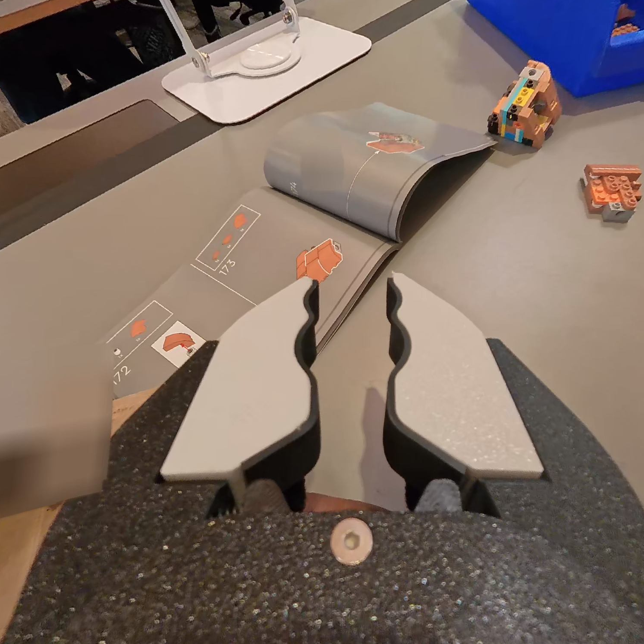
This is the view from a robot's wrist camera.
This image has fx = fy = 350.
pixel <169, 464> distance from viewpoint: 6.8cm
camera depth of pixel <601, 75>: 27.2cm
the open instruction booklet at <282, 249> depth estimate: 24.8cm
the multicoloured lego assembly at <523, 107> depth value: 25.4cm
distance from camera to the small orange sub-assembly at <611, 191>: 22.5cm
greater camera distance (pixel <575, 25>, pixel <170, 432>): Pixel <575, 25>
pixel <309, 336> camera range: 10.2cm
